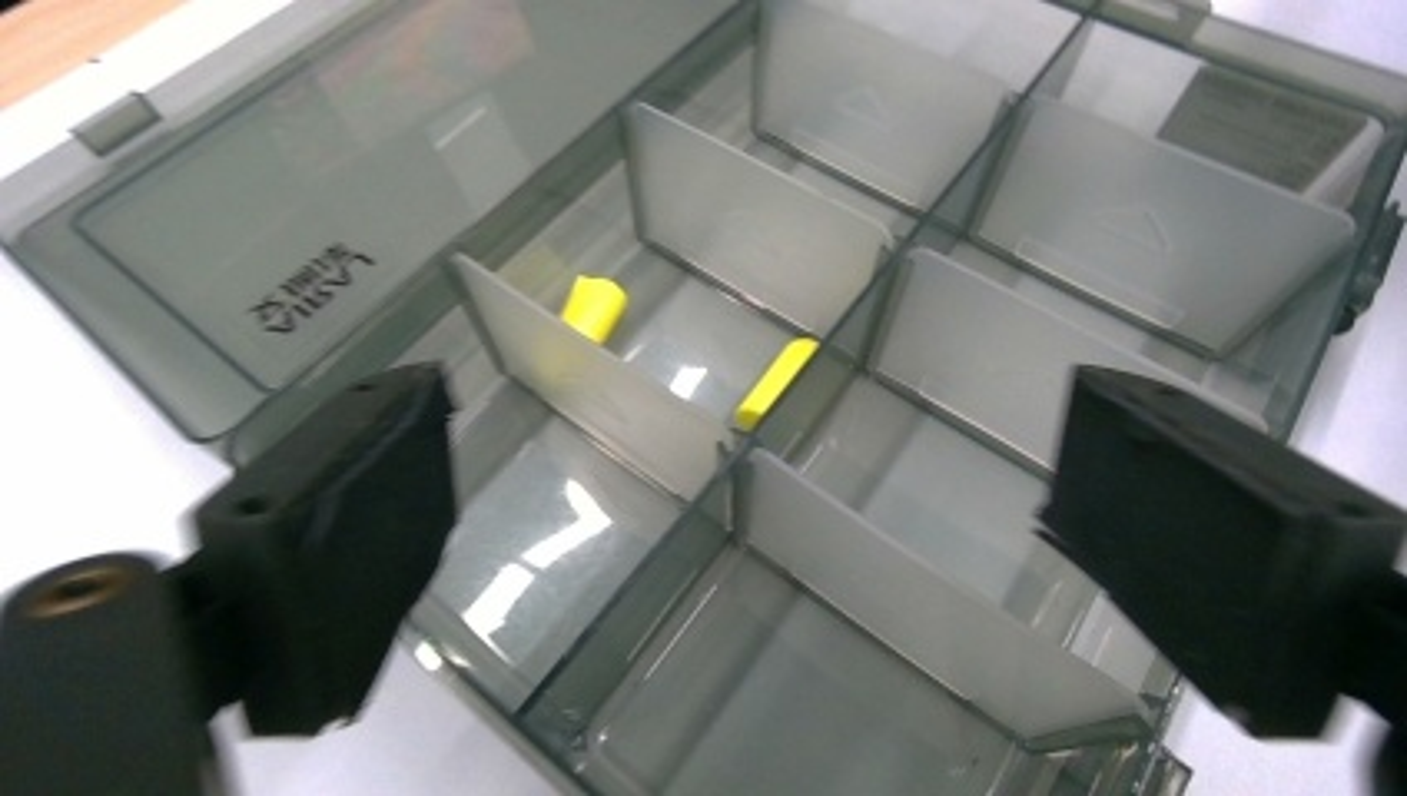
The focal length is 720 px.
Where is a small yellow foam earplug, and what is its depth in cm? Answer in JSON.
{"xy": [598, 300], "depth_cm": 15.9}
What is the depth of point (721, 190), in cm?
14.7
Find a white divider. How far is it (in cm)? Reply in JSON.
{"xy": [1003, 668], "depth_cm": 10.5}
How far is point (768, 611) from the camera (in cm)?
13.6
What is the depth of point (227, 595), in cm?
5.4
